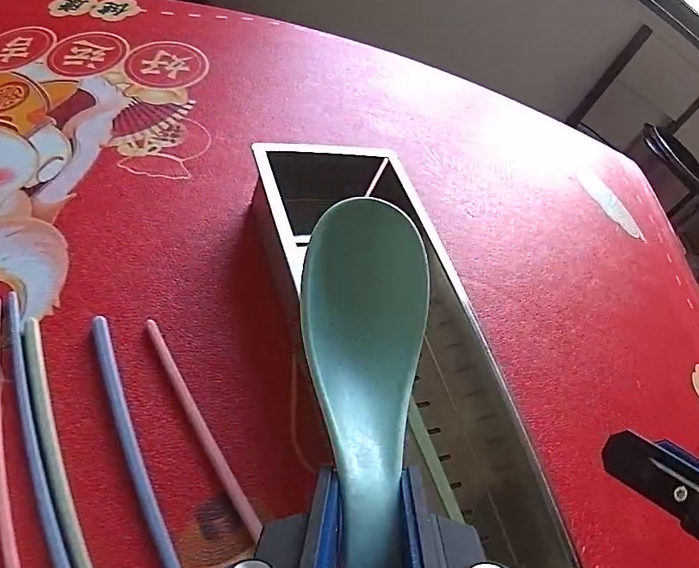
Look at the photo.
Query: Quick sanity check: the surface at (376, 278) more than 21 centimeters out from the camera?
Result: No
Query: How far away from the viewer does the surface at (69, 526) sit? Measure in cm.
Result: Around 16.4 centimeters.
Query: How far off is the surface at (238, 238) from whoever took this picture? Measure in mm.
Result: It's roughly 291 millimeters from the lens.
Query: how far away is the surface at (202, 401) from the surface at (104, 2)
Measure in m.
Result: Roughly 0.435 meters in a straight line.
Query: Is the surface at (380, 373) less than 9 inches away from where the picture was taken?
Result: Yes
